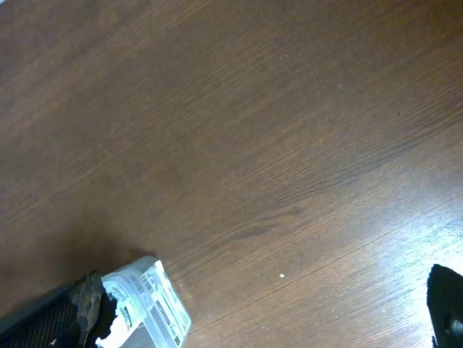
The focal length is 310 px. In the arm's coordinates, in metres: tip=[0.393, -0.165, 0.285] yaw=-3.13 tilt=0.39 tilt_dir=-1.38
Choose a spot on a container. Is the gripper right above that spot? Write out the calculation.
Container: pixel (152, 322)
Where the gripper would land: (271, 189)
Gap right in the image ≈ -0.118 m
Gap up in the image ≈ -0.130 m
Image right, in the arm's axes = (cos(yaw), sin(yaw)) = (cos(-3.13), sin(-3.13)) = (-1.000, -0.012)
Image up, in the arm's axes = (-sin(yaw), cos(yaw)) = (0.012, -1.000)
Move = gap right × image right + gap up × image up = -0.118 × (-1.000, -0.012) + (-0.130) × (0.012, -1.000) = (0.116, 0.131) m
Target = tip + move = (0.393, -0.165) + (0.116, 0.131) = (0.509, -0.034) m
Length of the move = √(0.116² + 0.131²) = 0.175 m
Lined up (within 0.02 m)? 0.175 ≥ 0.02, so no
